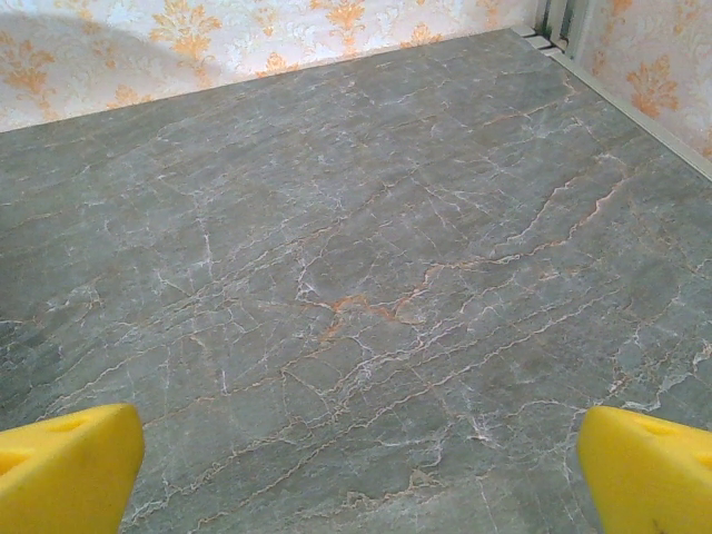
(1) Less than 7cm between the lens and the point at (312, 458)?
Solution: No.
